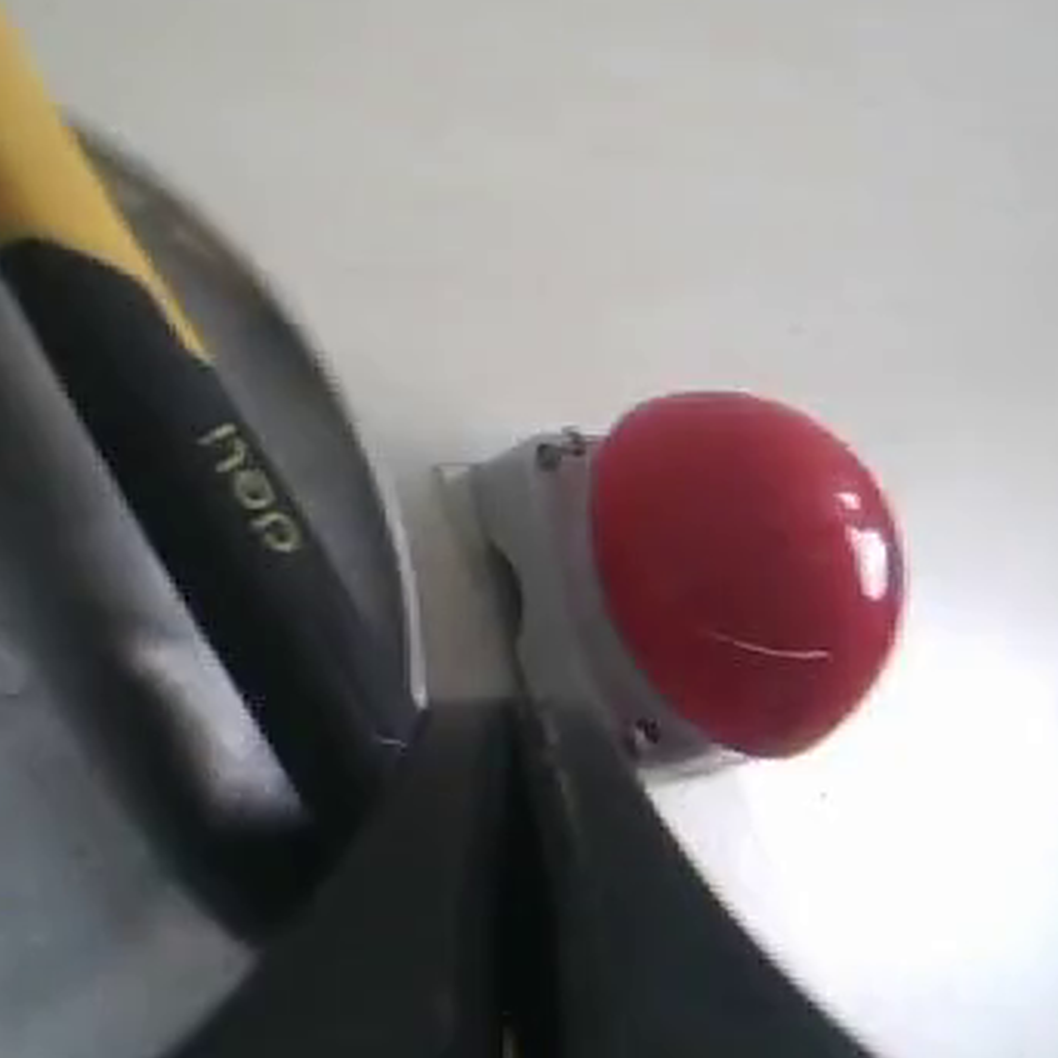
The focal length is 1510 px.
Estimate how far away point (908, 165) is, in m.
0.61
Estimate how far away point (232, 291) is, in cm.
31.6
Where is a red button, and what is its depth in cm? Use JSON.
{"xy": [748, 556], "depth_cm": 32.9}
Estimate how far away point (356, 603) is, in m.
0.29
